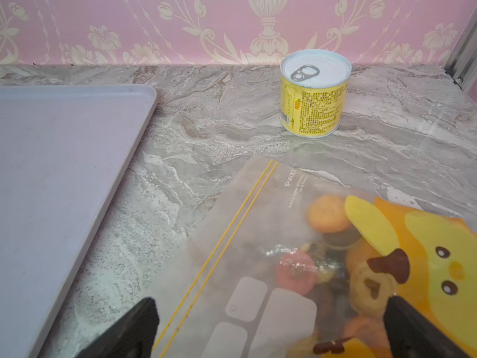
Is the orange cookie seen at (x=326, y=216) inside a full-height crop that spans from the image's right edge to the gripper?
yes
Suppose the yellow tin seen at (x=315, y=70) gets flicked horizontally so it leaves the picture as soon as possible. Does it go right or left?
right
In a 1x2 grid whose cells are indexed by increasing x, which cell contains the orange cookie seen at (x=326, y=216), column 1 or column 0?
column 1
